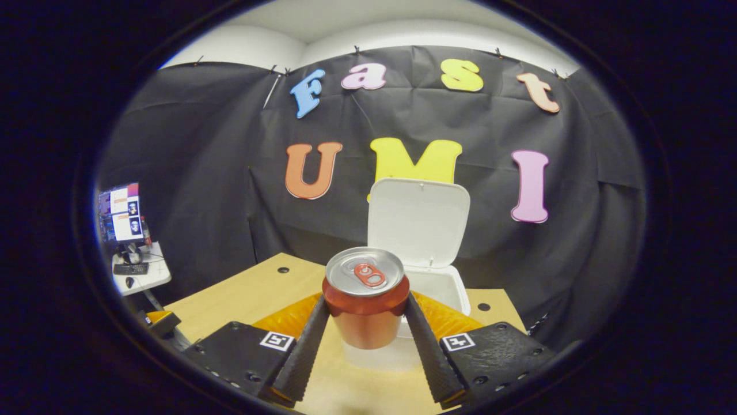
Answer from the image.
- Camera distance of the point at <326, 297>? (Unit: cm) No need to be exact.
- Roughly 11 cm.
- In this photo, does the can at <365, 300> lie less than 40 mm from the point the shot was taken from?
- No.
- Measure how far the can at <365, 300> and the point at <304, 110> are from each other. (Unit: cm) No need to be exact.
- 101 cm
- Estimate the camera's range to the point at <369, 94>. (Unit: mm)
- Somewhere near 659 mm.
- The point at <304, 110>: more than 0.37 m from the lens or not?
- Yes.
